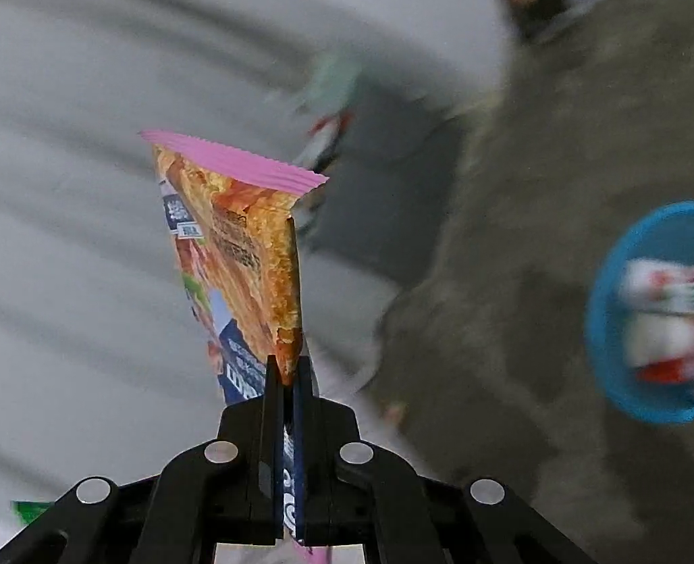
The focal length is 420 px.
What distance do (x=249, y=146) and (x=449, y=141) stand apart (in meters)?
0.661

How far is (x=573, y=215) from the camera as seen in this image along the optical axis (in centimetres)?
80.2

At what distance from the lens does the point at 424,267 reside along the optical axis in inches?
49.89

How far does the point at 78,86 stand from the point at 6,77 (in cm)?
31.0

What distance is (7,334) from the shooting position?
1051 mm

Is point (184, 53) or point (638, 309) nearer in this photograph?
point (638, 309)

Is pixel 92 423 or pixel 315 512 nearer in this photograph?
pixel 315 512

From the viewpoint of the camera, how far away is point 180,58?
1.191 m

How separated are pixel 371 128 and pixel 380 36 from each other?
0.292 m

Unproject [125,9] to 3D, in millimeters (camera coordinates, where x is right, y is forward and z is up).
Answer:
(-755, 1086, 979)

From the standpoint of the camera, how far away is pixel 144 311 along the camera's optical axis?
1.199m

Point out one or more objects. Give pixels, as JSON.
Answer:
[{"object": "blue bin", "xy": [680, 312]}]

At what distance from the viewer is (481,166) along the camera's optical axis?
3.952ft

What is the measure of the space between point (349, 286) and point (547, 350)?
0.721 metres

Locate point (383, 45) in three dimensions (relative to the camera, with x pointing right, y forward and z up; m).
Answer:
(0.131, 1.114, 0.711)

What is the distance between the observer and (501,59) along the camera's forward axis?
1.175 m

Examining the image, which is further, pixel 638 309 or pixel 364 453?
pixel 638 309

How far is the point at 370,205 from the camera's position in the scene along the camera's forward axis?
1188 mm
